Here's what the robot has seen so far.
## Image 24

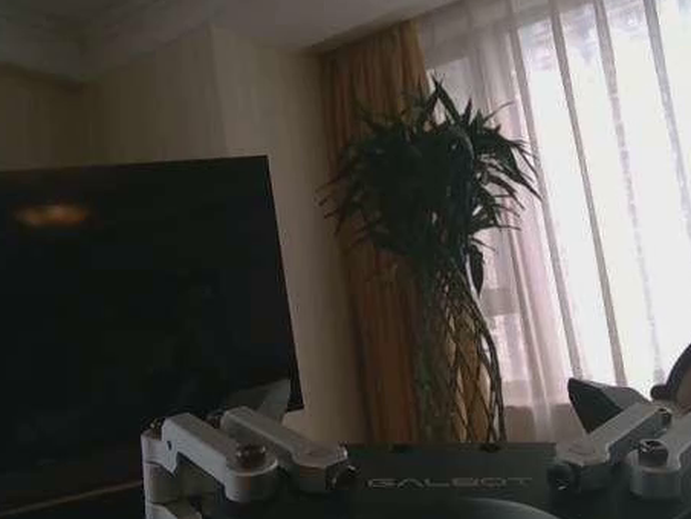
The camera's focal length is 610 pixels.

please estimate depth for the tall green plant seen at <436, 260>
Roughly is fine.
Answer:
2.0 metres.
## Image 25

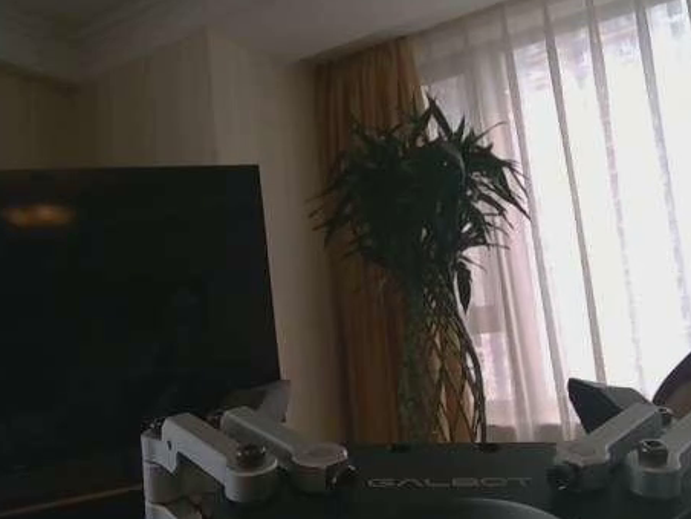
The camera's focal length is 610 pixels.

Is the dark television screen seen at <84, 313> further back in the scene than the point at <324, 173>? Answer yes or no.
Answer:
no
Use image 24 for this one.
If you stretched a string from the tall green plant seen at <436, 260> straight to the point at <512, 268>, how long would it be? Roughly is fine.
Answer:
approx 0.7 metres
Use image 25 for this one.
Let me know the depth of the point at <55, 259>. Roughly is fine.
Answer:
That's 2.0 metres.
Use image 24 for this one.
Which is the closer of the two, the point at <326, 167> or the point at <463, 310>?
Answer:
I'd say the point at <463, 310>.
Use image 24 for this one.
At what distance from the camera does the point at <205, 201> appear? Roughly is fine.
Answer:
The depth is 2.1 metres.
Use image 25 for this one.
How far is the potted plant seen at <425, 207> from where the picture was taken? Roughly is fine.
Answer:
About 1.9 metres.
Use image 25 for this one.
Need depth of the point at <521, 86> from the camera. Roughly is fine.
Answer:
Roughly 2.5 metres.
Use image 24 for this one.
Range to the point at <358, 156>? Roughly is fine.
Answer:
About 2.0 metres.
